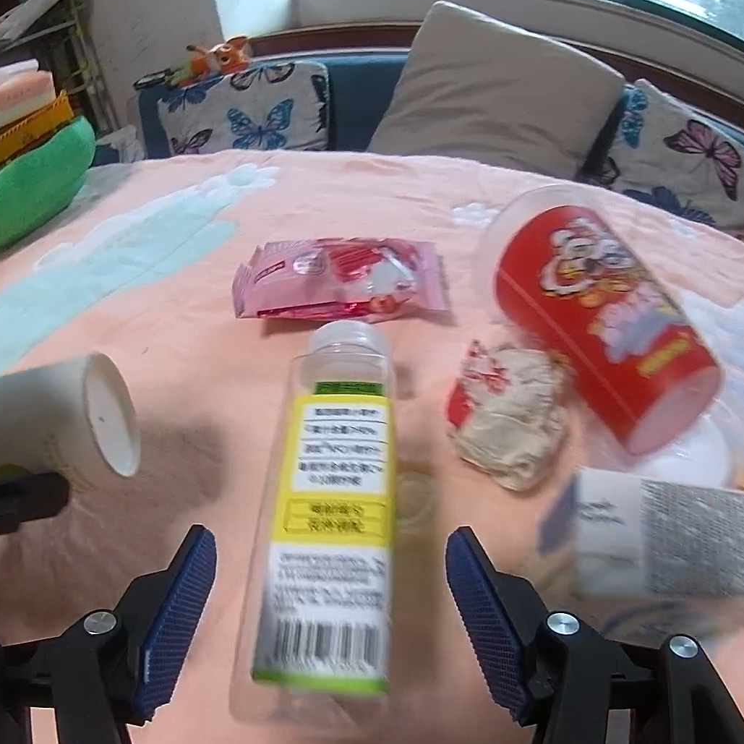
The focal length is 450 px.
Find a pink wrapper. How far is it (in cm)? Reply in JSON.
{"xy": [338, 280], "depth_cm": 25.0}
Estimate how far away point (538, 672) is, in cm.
6.5
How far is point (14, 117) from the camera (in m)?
0.37
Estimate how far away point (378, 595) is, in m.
0.11
